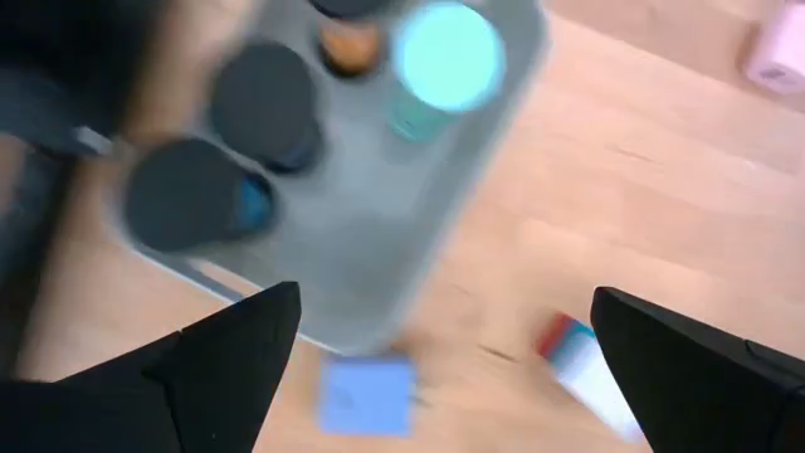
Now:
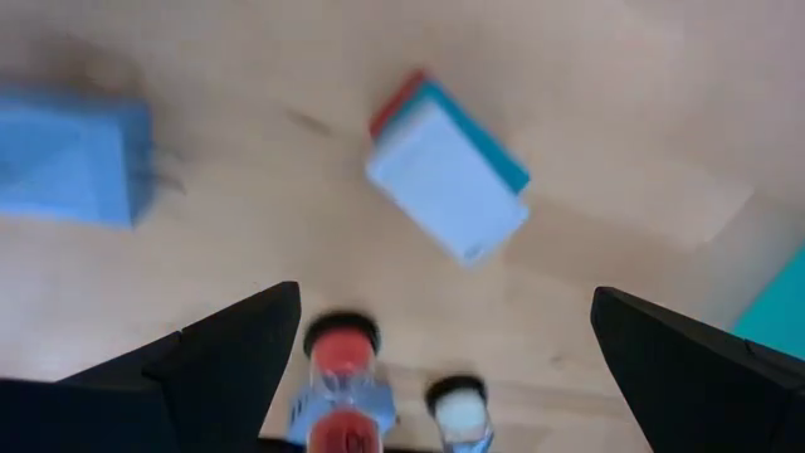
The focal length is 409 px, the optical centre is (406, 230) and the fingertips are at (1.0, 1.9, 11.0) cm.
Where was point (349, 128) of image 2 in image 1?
[525, 355]
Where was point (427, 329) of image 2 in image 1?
out of view
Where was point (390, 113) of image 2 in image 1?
[552, 343]
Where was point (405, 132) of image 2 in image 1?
[577, 356]
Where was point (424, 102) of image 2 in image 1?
[582, 337]
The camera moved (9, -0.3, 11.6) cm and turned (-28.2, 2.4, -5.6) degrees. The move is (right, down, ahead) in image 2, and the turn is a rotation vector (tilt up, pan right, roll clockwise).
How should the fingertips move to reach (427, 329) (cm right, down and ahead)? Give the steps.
Same point in image 1: out of view, so can't triangulate
Estimated depth ≈ 26.2 cm
Right of the camera = (x - centre x) × depth / focal length = (427 - 406) × 26.2 / 409 = 1.3 cm
Down from the camera = (y - centre y) × depth / focal length = (329 - 230) × 26.2 / 409 = 6.3 cm
From the fingertips = (right, down, depth) - fingertips = (1.3, 6.3, 26.2) - (1.0, 1.9, 11.0) = (0.3, 4.4, 15.2) cm
Would the fingertips close on that exact spot? no
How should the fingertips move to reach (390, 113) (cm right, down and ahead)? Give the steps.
Same point in image 1: (552, 343)
Lens distortion: small
Corrected for the turn = (552, 343) rotated by (28.2, -2.4, 5.6) degrees = (529, 150)
Shift in x = 529 - 390 = 139 px
Pixels from centre = 529 - 406 = 123 px
Depth = (focal length × move right - pixels from centre × move ahead) / shift = (409 × 9 - 123 × 11.6) / 139 = (3681 - 1426.8) / 139 = 2254.2 / 139 = 16.2 cm
Right of the camera = (x - centre x) × depth / focal length = (390 - 406) × 16.2 / 409 = -0.6 cm
Down from the camera = (y - centre y) × depth / focal length = (113 - 230) × 16.2 / 409 = -4.6 cm
From the fingertips = (right, down, depth) - fingertips = (-0.6, -4.6, 16.2) - (1.0, 1.9, 11.0) = (-1.6, -6.5, 5.2) cm
Would the fingertips close on that exact spot? no
